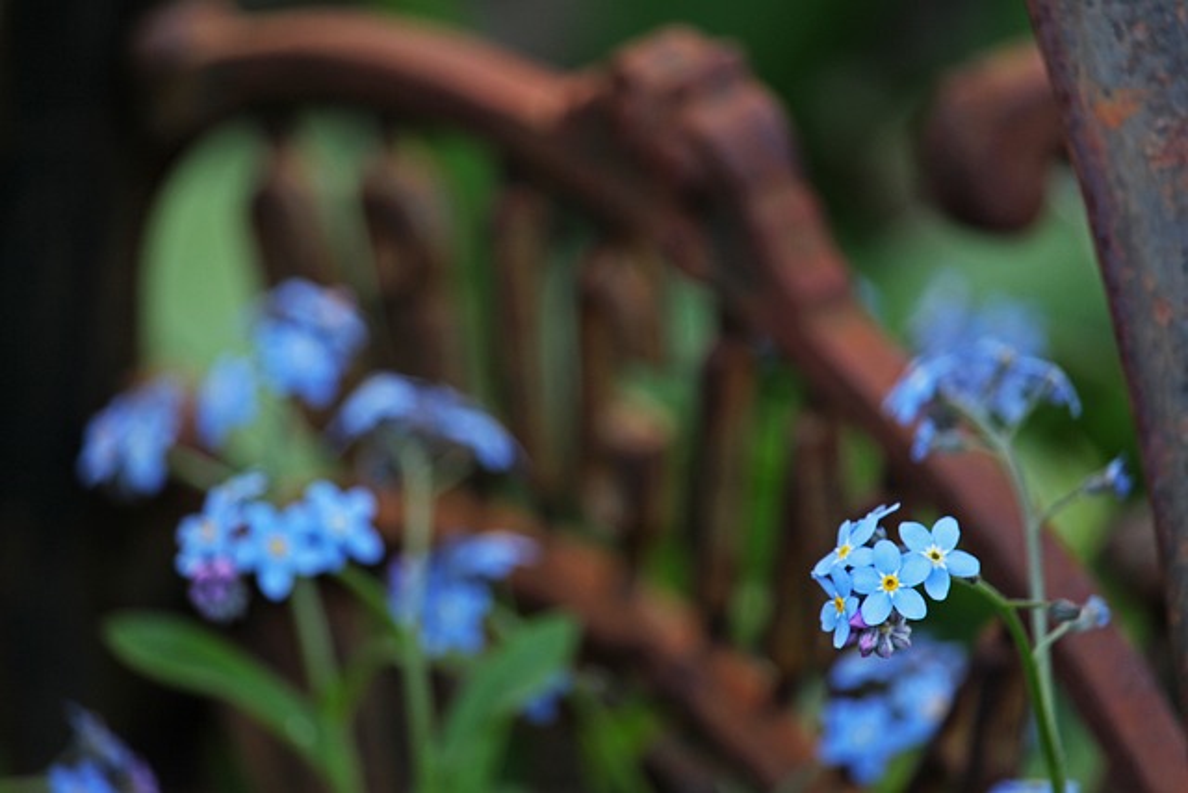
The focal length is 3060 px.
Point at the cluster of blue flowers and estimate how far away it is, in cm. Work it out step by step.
Position in the image: (231, 387)
Edges: (82, 476), (353, 309)
Apparent span = sqrt((353 - 82)**2 + (476 - 309)**2) = 318 px
Physical span ~ 4.9 cm
Depth = focal length * physical span / apparent span = 3060 * 4.9 / 318 = 47.2 cm
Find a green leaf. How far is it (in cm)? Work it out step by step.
Position in the image: (214, 673)
Edges: (108, 619), (318, 730)
Apparent span = sqrt((318 - 108)**2 + (730 - 619)**2) = 238 px
Physical span ~ 3.3 cm
Depth = focal length * physical span / apparent span = 3060 * 3.3 / 238 = 42.4 cm
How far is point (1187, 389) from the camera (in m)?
0.32
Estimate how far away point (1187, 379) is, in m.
0.32
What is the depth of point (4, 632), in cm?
58.1
